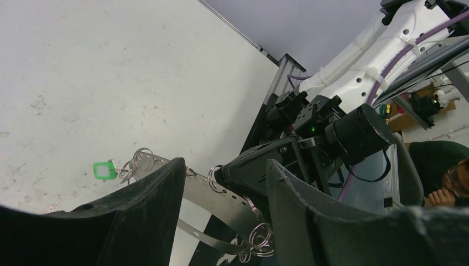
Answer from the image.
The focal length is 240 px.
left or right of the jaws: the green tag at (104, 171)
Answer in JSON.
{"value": "left"}
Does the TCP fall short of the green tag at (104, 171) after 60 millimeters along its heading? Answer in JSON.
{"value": true}
